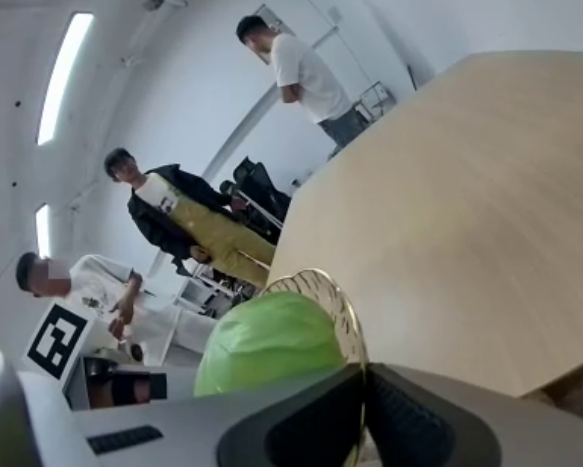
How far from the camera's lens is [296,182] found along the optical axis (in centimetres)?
339.6

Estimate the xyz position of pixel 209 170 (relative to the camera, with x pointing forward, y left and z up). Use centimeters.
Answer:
(341.0, 120.6, 90.7)

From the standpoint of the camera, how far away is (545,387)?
80mm

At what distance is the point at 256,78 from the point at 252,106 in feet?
1.174

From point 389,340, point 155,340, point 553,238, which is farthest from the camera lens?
point 155,340

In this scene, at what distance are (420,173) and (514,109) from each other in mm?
230

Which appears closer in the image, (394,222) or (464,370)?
(464,370)

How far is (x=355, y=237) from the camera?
0.451 m

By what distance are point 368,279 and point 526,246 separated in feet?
0.751

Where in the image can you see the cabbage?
(270, 340)

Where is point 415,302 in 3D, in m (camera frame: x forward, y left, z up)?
(0.243, -0.149, -0.085)

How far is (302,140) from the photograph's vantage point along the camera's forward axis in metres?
3.033

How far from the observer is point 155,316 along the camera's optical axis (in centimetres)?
110.5

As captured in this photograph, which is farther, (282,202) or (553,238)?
(282,202)

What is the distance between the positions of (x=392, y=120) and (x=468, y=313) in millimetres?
795

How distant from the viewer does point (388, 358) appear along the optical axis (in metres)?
0.227

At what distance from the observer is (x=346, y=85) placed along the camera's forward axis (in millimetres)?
2494

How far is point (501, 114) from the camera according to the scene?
294 mm
